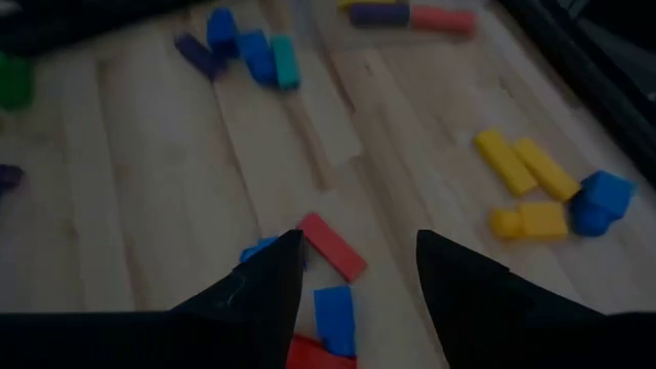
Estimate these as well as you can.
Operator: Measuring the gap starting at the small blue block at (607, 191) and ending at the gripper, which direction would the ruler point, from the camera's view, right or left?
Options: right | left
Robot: left
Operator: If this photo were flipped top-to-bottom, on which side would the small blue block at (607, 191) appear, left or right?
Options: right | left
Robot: right
